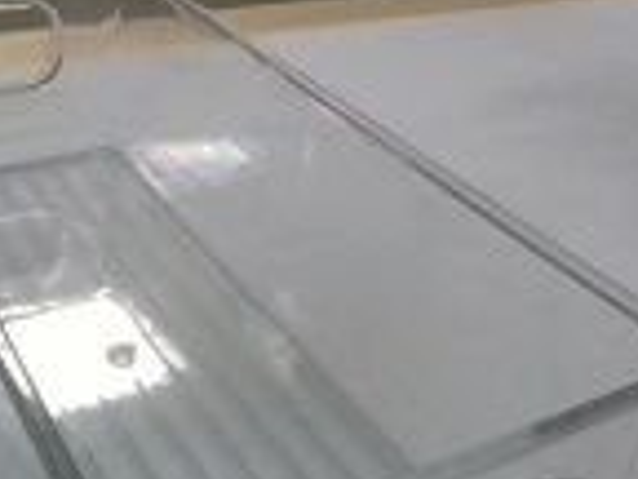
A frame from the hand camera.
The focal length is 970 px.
> Please report the distance between the lens and the point at (x=303, y=46). Roughly is fine. Tell me briefly.
About 19 in from the camera.
> From the camera's point of view, is the point at (x=197, y=117) or the point at (x=303, y=184) farther away? Answer in a sentence.
I think the point at (x=197, y=117).
> Give me the direct distance from the point at (x=303, y=46) to the point at (x=28, y=192). Roughly is fine. Tell me briefly.
~8 in
